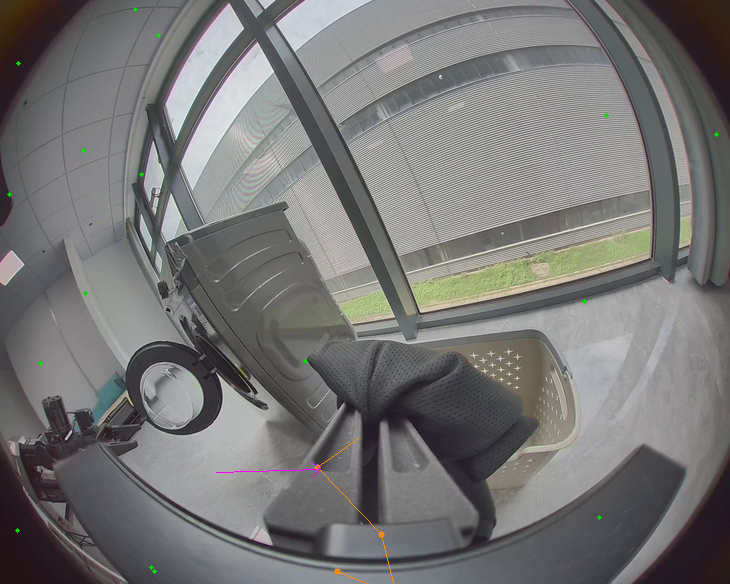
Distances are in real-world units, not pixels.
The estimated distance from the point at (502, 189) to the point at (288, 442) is 145.8 cm.
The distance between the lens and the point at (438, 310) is 106.4 cm.
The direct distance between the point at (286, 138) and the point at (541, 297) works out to 152.1 cm.
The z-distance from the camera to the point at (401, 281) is 100.3 cm.
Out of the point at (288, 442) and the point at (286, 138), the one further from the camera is the point at (286, 138).
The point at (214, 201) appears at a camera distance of 126.8 cm.
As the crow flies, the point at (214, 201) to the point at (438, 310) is 185.0 cm.
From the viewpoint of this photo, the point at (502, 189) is 67.4 cm away.
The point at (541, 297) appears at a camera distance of 75.3 cm.
